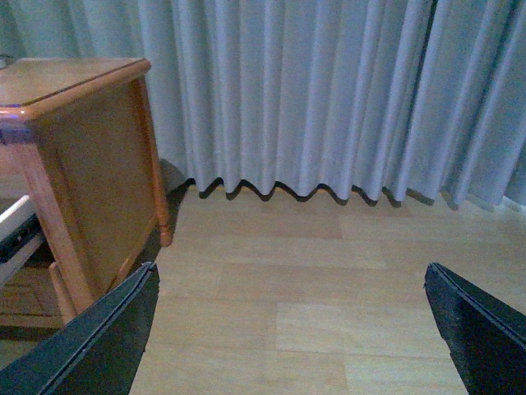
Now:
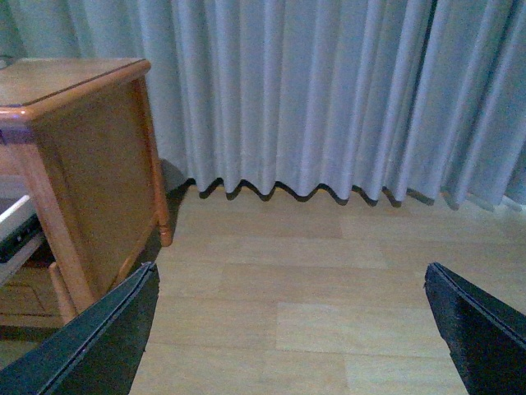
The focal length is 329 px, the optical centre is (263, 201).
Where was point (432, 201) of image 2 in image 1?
[432, 201]
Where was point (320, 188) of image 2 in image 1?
[319, 188]
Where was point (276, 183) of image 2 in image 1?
[276, 183]
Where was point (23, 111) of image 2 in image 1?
[23, 111]
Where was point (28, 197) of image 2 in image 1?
[28, 196]
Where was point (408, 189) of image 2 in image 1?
[408, 190]
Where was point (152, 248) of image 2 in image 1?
[152, 248]
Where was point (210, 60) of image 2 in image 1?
[210, 60]
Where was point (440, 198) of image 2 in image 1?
[440, 199]
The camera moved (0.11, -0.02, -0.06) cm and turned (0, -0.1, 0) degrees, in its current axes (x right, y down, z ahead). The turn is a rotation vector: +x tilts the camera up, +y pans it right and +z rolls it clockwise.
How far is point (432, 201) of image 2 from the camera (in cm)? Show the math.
Same point in image 1: (432, 201)
Lens distortion: small
With the camera's turn undone = (432, 201) rotated by (0, 0.1, 0) degrees = (433, 201)
Parallax in x = 433 − 432 = 1 px, too small to triangulate
Depth ≈ 115.6 cm
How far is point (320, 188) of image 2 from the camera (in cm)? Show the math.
Same point in image 1: (319, 188)
Lens distortion: small
With the camera's turn undone = (319, 188) rotated by (0, 0.1, 0) degrees = (320, 188)
Parallax in x = 320 − 320 = 0 px, too small to triangulate
Depth ≈ 122.4 cm
